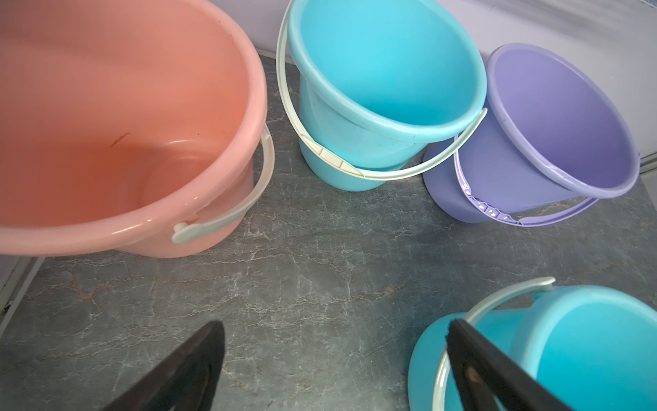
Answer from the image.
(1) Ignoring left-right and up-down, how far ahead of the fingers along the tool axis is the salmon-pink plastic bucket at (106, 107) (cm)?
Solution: Estimated 20 centimeters.
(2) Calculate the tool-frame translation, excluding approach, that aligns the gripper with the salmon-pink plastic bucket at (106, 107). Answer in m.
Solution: It's 0.24 meters left and 0.06 meters up in the gripper's frame.
